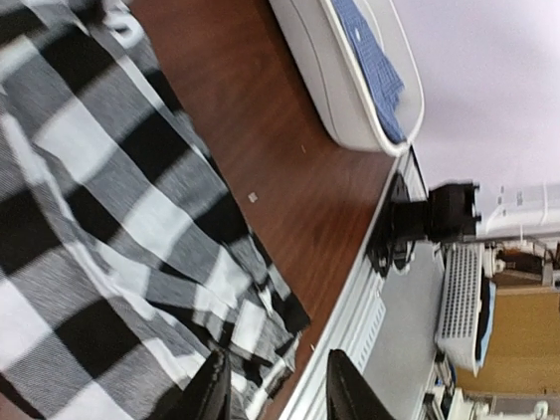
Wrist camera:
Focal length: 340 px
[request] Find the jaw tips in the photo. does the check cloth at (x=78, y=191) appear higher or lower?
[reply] The check cloth at (x=78, y=191) is higher in the photo.
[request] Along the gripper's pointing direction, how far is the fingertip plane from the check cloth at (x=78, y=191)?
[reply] 8.9 cm more.
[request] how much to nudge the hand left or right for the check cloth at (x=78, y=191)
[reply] About 11.4 cm left.
